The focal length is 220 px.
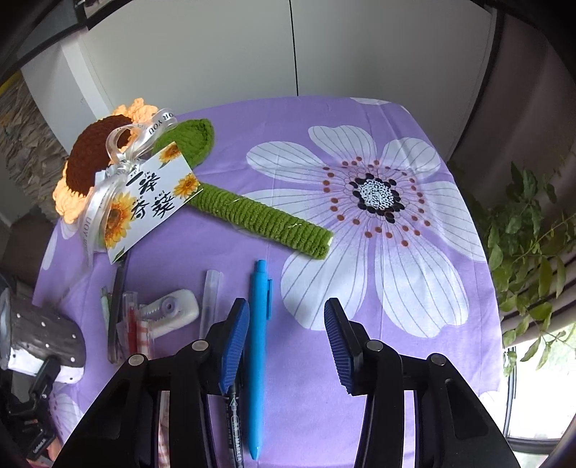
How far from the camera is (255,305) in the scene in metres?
0.144

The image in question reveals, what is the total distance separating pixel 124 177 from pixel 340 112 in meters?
0.277

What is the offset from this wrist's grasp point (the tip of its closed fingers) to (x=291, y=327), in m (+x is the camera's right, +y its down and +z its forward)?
(0.002, 0.018, 0.014)

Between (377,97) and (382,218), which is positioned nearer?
(382,218)

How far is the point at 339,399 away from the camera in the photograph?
0.116 m

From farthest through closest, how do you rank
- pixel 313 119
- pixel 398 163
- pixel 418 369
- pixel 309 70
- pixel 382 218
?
pixel 309 70, pixel 313 119, pixel 398 163, pixel 382 218, pixel 418 369

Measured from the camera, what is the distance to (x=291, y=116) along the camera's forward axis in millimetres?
261

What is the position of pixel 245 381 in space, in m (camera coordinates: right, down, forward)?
(-0.026, 0.085, 0.120)

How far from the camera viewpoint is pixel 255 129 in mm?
251

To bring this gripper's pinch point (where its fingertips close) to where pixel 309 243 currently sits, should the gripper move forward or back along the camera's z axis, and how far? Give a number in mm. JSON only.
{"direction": "forward", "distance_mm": 23}

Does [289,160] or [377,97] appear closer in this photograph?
[289,160]

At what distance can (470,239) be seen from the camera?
159 mm

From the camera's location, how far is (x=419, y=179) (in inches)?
7.65

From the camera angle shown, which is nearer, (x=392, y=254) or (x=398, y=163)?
(x=392, y=254)

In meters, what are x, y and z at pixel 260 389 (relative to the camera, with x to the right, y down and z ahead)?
(-0.016, 0.089, 0.118)

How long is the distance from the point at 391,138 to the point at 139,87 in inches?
23.99

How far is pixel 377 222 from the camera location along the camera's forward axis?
0.577 feet

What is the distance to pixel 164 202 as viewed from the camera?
0.551 ft

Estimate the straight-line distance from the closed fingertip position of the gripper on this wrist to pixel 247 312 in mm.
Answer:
26

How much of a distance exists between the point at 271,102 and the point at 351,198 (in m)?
0.216

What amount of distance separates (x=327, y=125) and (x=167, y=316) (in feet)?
0.871

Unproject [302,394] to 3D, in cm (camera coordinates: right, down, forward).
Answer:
(1.1, 9.5, 12.0)

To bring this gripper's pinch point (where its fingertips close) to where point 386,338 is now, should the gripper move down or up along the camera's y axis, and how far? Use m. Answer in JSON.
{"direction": "down", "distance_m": 0.027}

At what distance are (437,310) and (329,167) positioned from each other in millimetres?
161

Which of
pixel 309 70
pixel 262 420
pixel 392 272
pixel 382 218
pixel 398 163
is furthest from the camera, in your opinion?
pixel 309 70

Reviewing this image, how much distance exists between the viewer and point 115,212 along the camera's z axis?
0.554ft

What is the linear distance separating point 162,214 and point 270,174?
0.108 metres
